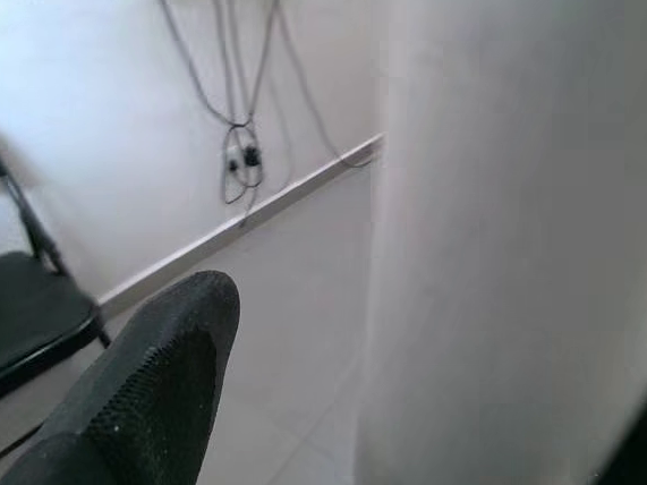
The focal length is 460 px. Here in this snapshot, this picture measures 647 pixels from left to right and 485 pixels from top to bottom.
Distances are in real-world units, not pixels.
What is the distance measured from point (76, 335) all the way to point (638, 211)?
89.5 cm

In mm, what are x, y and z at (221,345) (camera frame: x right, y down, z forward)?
(-19, 19, 86)

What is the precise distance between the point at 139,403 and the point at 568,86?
0.205ft

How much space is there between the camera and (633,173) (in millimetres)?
41

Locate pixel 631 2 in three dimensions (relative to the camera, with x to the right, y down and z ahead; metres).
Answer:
(0.030, -0.024, 0.044)

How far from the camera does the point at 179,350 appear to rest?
0.072m

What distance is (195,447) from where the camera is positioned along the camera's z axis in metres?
0.074

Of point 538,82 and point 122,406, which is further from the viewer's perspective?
point 122,406

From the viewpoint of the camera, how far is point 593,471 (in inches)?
2.56

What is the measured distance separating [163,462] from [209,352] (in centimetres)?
2.0

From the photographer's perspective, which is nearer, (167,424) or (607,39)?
(607,39)

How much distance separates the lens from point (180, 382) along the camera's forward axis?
7.1 cm

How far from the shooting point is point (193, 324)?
3.00 inches

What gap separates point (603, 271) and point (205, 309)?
0.062 metres

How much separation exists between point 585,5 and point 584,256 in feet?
0.082

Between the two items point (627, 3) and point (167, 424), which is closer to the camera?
point (627, 3)

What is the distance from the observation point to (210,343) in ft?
0.266

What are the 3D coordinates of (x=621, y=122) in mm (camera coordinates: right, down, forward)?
(27, -11, 40)

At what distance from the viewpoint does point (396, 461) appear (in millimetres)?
70

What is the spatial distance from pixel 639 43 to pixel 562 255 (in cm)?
2.1

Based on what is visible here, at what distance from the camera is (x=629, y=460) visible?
6.3cm
